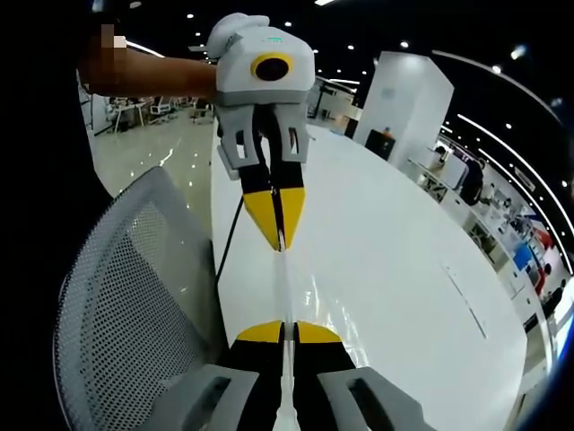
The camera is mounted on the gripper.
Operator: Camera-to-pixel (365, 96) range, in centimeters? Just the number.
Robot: 253.7
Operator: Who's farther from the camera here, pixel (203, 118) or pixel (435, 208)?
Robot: pixel (203, 118)
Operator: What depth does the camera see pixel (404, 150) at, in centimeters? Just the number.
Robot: 210.2
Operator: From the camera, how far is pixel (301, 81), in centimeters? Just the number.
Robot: 11.8
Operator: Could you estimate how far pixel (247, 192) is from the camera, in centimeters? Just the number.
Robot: 13.9
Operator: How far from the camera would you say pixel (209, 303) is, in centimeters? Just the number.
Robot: 24.1
